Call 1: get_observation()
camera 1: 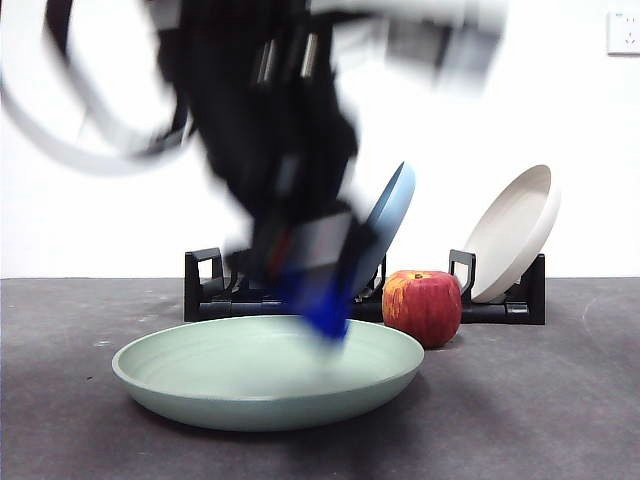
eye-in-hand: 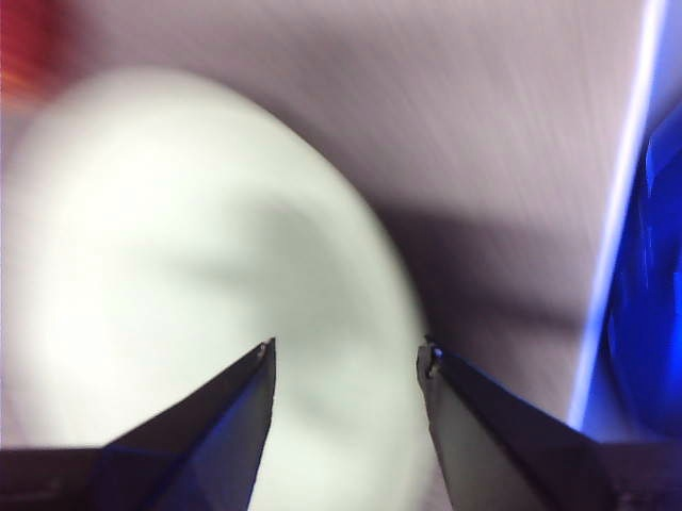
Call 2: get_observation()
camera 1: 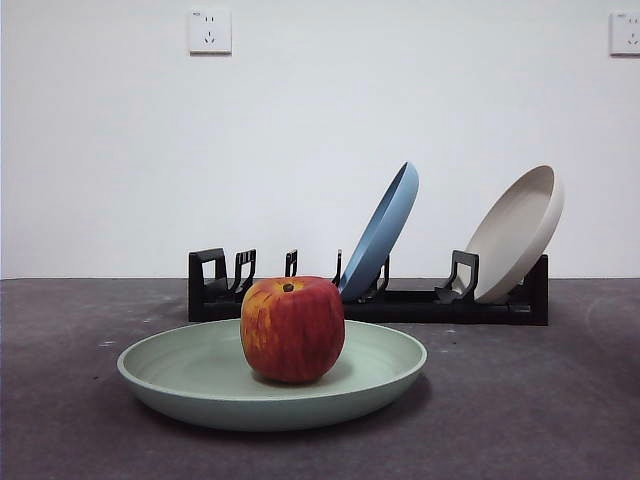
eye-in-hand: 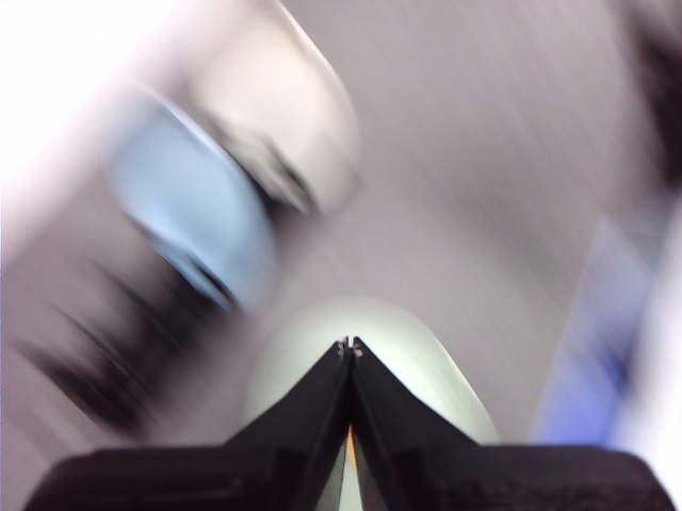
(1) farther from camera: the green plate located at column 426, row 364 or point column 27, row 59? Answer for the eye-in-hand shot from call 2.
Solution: point column 27, row 59
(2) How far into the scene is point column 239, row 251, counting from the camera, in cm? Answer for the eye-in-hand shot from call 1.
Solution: 20.8
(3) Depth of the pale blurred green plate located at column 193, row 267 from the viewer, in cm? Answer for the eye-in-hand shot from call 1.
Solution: 22.1
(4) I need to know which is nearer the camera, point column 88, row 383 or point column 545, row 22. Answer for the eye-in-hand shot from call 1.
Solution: point column 545, row 22
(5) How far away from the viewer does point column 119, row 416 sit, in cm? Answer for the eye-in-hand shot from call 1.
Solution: 24.7
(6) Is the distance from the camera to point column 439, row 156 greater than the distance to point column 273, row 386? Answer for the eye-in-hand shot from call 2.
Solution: Yes.
